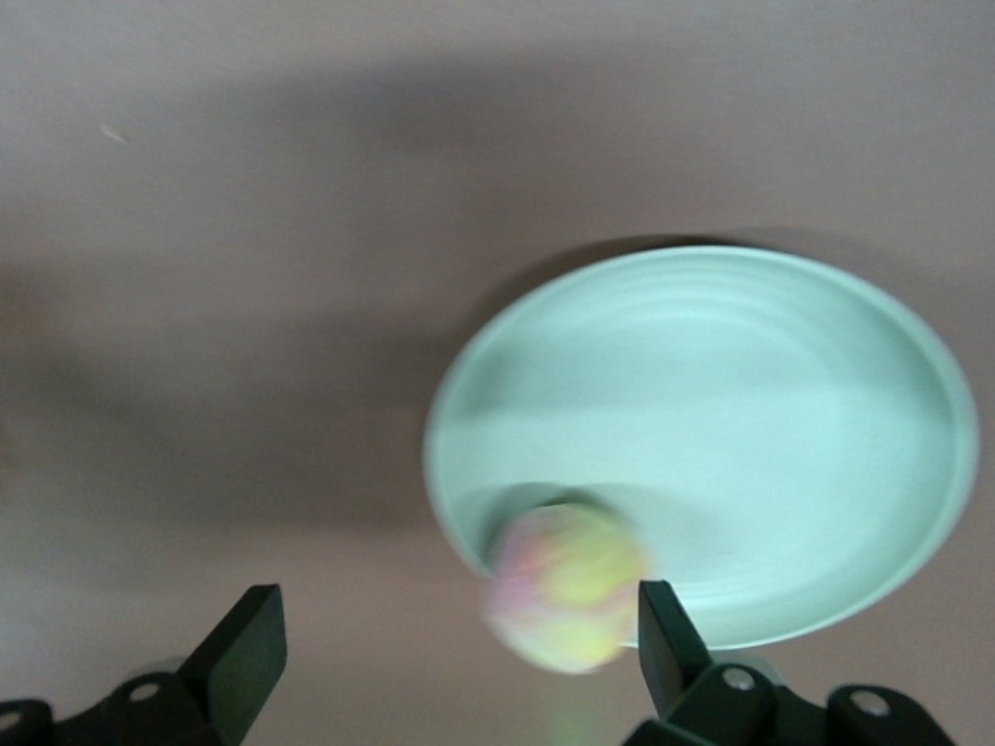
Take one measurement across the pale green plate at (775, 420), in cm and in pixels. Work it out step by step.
True size ≈ 22.0 cm
Edge pixels: (459, 357), (958, 516)
Apparent size = √((958 - 459)² + (516 - 357)²) = 524 px
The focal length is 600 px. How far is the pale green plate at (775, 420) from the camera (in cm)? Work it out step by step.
Depth = focal length × true size / apparent size = 600 × 22.0 / 524 = 25.2 cm
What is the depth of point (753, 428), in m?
0.268
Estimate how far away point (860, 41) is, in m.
0.195
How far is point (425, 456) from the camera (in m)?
0.315
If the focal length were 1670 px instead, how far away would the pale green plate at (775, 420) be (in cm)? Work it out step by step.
Depth = focal length × true size / apparent size = 1670 × 22.0 / 524 = 70.1 cm
